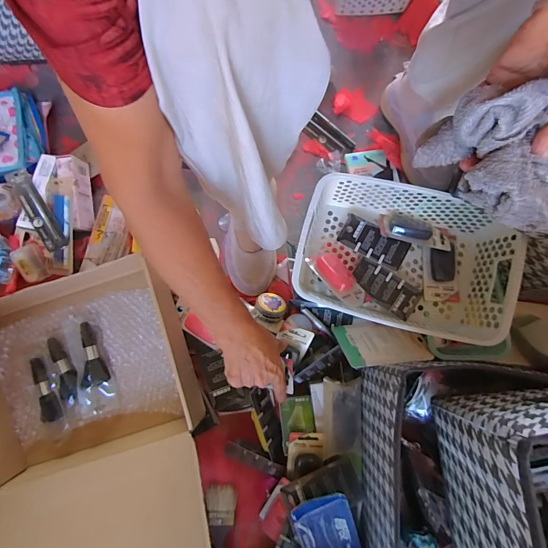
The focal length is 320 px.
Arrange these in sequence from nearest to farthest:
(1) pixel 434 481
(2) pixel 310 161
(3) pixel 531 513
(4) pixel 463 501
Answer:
(3) pixel 531 513 < (4) pixel 463 501 < (1) pixel 434 481 < (2) pixel 310 161

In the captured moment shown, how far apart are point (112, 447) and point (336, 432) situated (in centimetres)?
35.1

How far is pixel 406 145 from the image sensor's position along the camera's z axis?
23.25 inches

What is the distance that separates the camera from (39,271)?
0.554 metres

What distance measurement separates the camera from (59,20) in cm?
16.0

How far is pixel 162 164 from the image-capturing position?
0.895ft

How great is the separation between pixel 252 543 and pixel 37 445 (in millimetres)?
381

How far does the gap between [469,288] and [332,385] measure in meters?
0.271

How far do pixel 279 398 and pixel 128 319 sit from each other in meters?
0.288

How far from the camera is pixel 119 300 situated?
53.7cm

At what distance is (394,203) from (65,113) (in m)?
0.675

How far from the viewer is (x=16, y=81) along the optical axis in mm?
633

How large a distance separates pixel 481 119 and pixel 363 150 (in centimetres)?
43.2

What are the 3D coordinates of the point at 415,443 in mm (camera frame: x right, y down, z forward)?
(190, 227, 435)

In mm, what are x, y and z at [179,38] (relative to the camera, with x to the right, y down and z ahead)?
(-57, -142, 184)

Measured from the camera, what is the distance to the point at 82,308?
540 millimetres

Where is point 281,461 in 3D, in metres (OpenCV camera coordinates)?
(0.011, 0.289, 0.496)

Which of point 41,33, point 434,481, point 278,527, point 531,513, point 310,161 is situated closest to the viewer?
point 41,33

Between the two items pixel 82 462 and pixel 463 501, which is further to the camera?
pixel 82 462

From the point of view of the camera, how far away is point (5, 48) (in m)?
0.609

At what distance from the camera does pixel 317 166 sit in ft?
2.042

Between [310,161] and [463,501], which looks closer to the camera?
[463,501]

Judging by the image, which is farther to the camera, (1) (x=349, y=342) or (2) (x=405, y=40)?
(2) (x=405, y=40)
